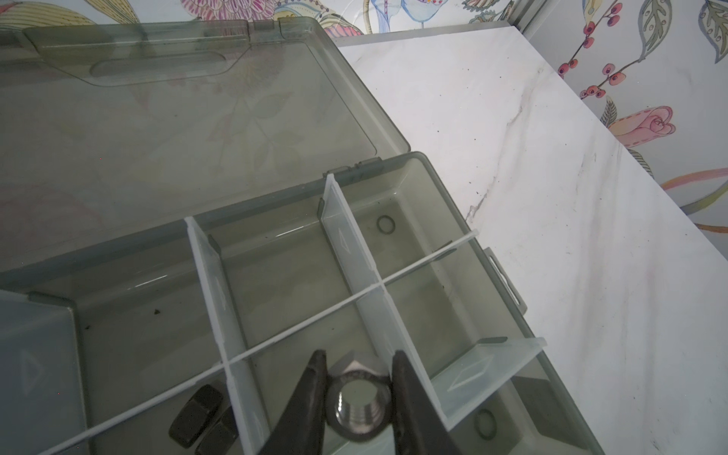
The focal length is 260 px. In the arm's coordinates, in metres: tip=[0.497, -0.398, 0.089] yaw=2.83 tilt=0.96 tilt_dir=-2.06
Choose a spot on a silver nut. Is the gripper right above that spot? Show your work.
Silver nut: at (347, 416)
Spot straight below the gripper: (329, 365)
Offset right in the picture ≈ -0.008 m (measured parallel to the ground, though from here the point appears right of the landing spot)
Offset up in the picture ≈ -0.011 m
Picture right, in the arm's axes = (cos(yaw), sin(yaw)) = (cos(2.83), sin(2.83)) = (-0.952, 0.307)
Picture up, in the arm's axes = (-sin(yaw), cos(yaw)) = (-0.307, -0.952)
Move = offset right * picture right + offset up * picture up = -0.008 * (-0.952, 0.307) + (-0.011) * (-0.307, -0.952) = (0.011, 0.008) m
Goal = tip + move = (0.497, -0.398) + (0.011, 0.008) = (0.508, -0.390) m
Distance to move = sqrt(0.011^2 + 0.008^2) = 0.014 m
Lined up (within 0.02 m)? 0.014 < 0.02, so yes
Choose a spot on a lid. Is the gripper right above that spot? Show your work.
Lid: at (160, 122)
Spot straight below the gripper: (329, 365)
Offset right in the picture ≈ -0.137 m
Offset up in the picture ≈ 0.155 m
Picture right, in the arm's axes = (cos(yaw), sin(yaw)) = (cos(2.83), sin(2.83)) = (-0.952, 0.307)
Picture up, in the arm's axes = (-sin(yaw), cos(yaw)) = (-0.307, -0.952)
Move = offset right * picture right + offset up * picture up = -0.137 * (-0.952, 0.307) + 0.155 * (-0.307, -0.952) = (0.083, -0.190) m
Goal = tip + move = (0.497, -0.398) + (0.083, -0.190) = (0.580, -0.588) m
Distance to move = sqrt(0.083^2 + (-0.190)^2) = 0.207 m
Lined up (within 0.02 m)? 0.207 >= 0.02, so no
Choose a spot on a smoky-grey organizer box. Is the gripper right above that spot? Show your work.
Smoky-grey organizer box: at (155, 162)
Spot straight below the gripper: (329, 365)
Offset right in the picture ≈ -0.130 m
Offset up in the picture ≈ 0.121 m
Picture right, in the arm's axes = (cos(yaw), sin(yaw)) = (cos(2.83), sin(2.83)) = (-0.952, 0.307)
Picture up, in the arm's axes = (-sin(yaw), cos(yaw)) = (-0.307, -0.952)
Move = offset right * picture right + offset up * picture up = -0.130 * (-0.952, 0.307) + 0.121 * (-0.307, -0.952) = (0.087, -0.155) m
Goal = tip + move = (0.497, -0.398) + (0.087, -0.155) = (0.584, -0.553) m
Distance to move = sqrt(0.087^2 + (-0.155)^2) = 0.178 m
Lined up (within 0.02 m)? 0.178 >= 0.02, so no
